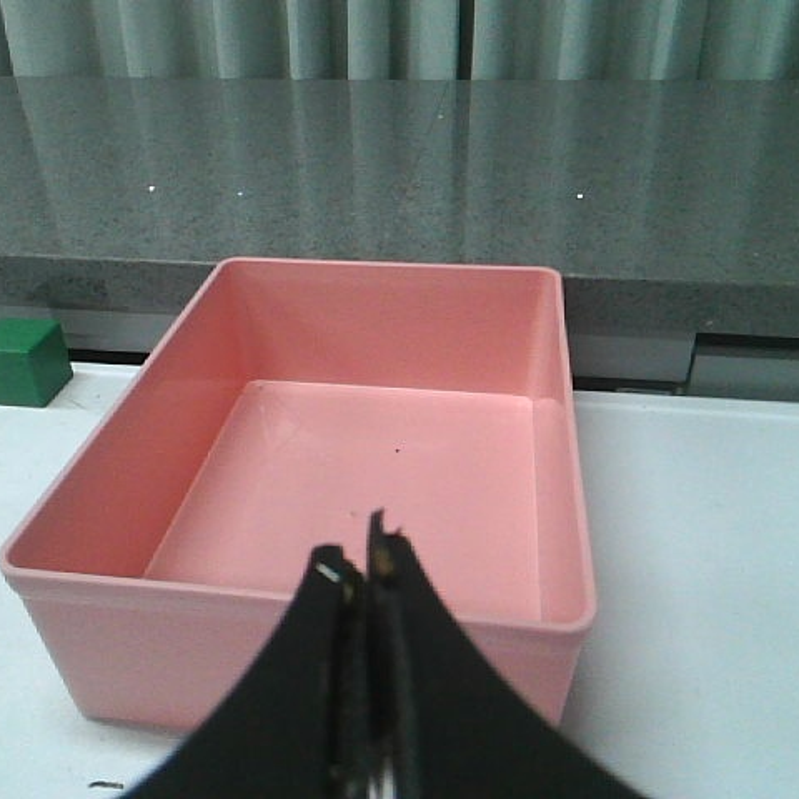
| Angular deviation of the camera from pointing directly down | 57 degrees |
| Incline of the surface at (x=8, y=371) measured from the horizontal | 89 degrees |
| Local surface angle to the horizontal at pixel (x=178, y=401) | 87 degrees |
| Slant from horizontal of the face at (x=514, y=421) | 0 degrees |
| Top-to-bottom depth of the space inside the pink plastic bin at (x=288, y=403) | 98 millimetres |
